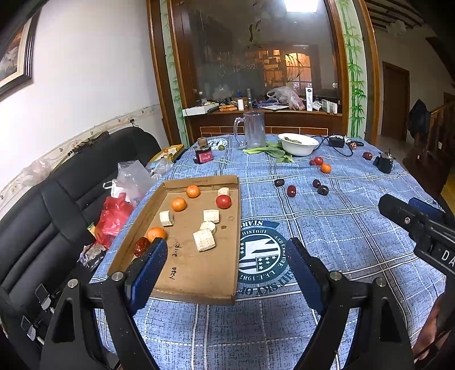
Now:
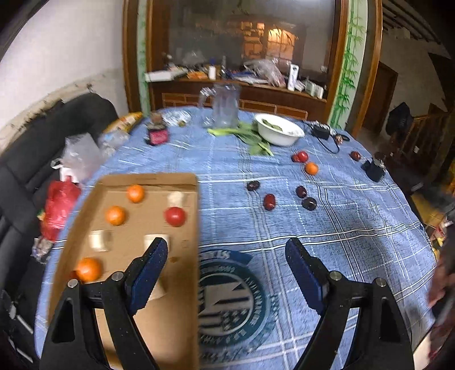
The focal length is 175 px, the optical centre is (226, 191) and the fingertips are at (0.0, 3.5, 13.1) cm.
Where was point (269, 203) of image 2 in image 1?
[291, 191]
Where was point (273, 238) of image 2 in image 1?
[295, 212]
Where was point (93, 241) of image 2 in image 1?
[163, 217]
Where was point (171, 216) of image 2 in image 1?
[221, 201]
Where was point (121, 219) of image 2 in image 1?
[183, 206]
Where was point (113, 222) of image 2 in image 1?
[177, 207]
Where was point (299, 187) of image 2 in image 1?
[315, 180]
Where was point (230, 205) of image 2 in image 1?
[263, 195]
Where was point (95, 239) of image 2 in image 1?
[165, 215]
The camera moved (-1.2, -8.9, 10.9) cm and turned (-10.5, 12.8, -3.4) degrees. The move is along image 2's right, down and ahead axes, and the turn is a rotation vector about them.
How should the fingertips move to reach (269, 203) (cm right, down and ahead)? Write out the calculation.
Match in image 1: (291, 191)
Lens distortion: small
Corrected for the turn = (291, 191) rotated by (10.5, -12.8, 3.4) degrees = (251, 162)
Disparity in y = 162 − 203 = -41 px
Pixels from centre = 162 − 191 = -29 px
Depth = (focal length × move down − pixels from centre × move ahead) / disparity = (175 × (-8.9) − (-29) × 10.9) / (-41) = (-1557.5 − (-316.1)) / (-41) = -1241.4 / (-41) = 30.3 cm
Right of the camera = (x − centre x) × depth / focal length = (269 − 226) × 30.3 / 175 = 7.4 cm
Down from the camera = (y − centre y) × depth / focal length = (203 − 191) × 30.3 / 175 = 2.1 cm
From the fingertips = (right, down, depth) − fingertips = (7.4, 2.1, 30.3) − (0.0, 3.5, 13.1) = (7.4, -1.4, 17.2) cm
Between the fingers? no
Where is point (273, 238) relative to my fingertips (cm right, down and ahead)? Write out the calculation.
Match in image 1: (295, 212)
Lens distortion: small
Corrected for the turn = (295, 212) rotated by (10.5, -12.8, 3.4) degrees = (252, 182)
Disparity in y = 182 − 238 = -56 px
Pixels from centre = 182 − 191 = -9 px
Depth = (focal length × move down − pixels from centre × move ahead) / disparity = (175 × (-8.9) − (-9) × 10.9) / (-56) = (-1557.5 − (-98.1)) / (-56) = -1459.4 / (-56) = 26.1 cm
Right of the camera ≈ 7.4 cm
Down from the camera ≈ 7.3 cm
From the fingertips = (right, down, depth) − fingertips = (7.4, 7.3, 26.1) − (0.0, 3.5, 13.1) = (7.4, 3.8, 13.0) cm
Between the fingers? no
